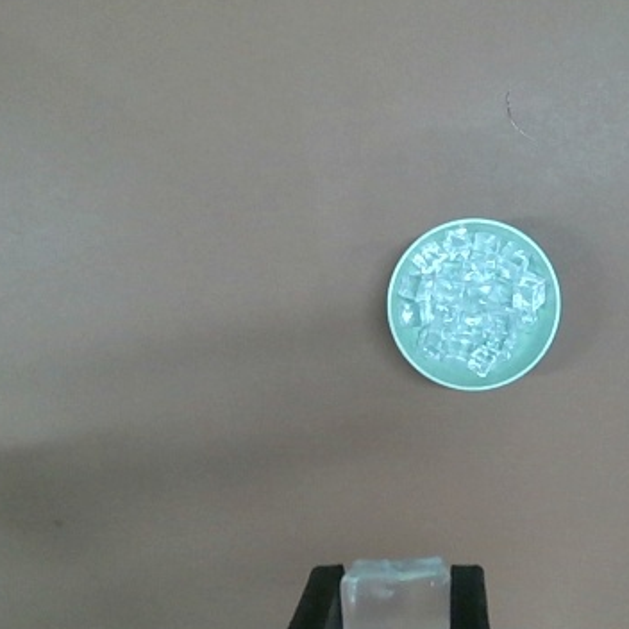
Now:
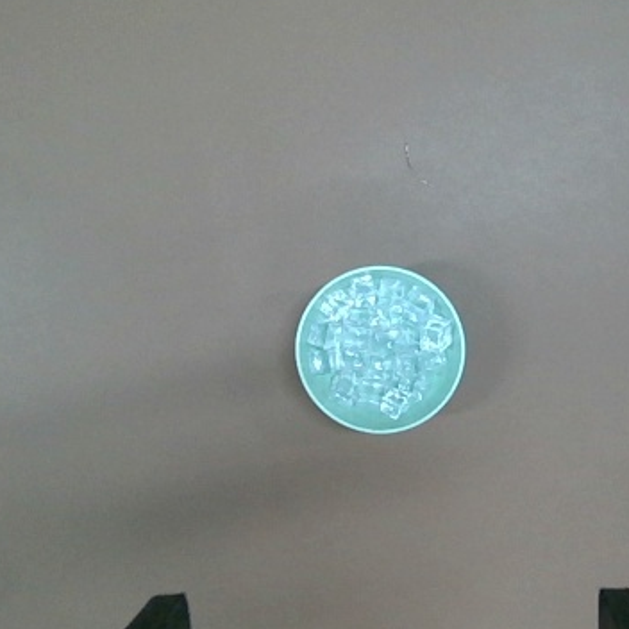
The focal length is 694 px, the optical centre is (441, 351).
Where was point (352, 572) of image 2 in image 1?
[427, 527]
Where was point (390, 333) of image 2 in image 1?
[483, 288]
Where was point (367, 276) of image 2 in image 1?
[462, 229]
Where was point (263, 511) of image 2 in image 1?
[342, 462]
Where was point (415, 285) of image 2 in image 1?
[511, 240]
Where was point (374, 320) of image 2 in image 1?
[467, 275]
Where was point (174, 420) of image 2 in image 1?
[259, 366]
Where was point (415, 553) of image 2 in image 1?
[491, 512]
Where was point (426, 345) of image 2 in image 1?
[518, 303]
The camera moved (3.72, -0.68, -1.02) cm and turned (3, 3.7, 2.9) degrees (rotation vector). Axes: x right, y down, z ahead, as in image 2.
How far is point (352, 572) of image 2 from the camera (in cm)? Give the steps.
Match in image 1: (427, 527)
Lens distortion: small
Corrected for the turn = (427, 527) rotated by (-3, -3.7, -2.9) degrees = (392, 568)
Shift in x = 392 - 352 = 40 px
Pixels from centre = 392 - 441 = -49 px
Depth = (focal length * move right - pixels from centre * move ahead) / shift = (694 * 3.72 - (-49) * (-1.02)) / 40 = (2581.68 - 49.98) / 40 = 2531.7 / 40 = 63.3 cm
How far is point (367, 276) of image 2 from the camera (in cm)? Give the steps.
Match in image 1: (462, 229)
Lens distortion: small
Corrected for the turn = (462, 229) rotated by (-3, -3.7, -2.9) degrees = (412, 266)
Shift in x = 412 - 367 = 45 px
Pixels from centre = 412 - 441 = -29 px
Depth = (focal length * move right - pixels from centre * move ahead) / shift = (694 * 3.72 - (-29) * (-1.02)) / 45 = (2581.68 - 29.58) / 45 = 2552.1 / 45 = 56.7 cm
